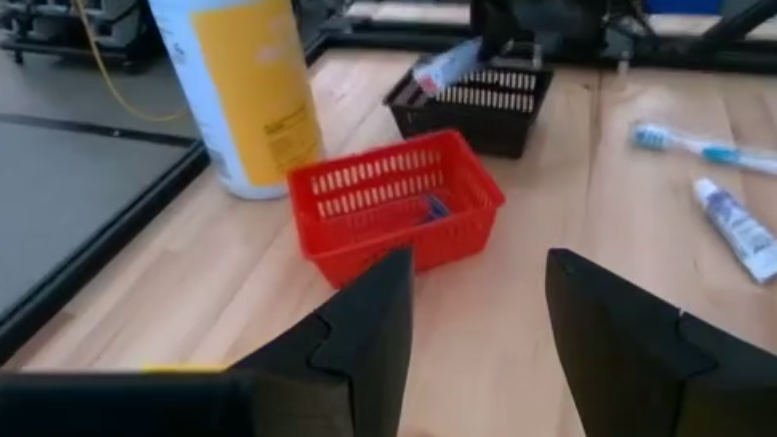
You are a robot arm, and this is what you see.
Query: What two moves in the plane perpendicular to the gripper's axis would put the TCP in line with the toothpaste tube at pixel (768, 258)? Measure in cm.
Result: right by 23.6, down by 12.5
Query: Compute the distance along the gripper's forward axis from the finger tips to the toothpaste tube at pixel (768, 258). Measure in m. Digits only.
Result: 0.245
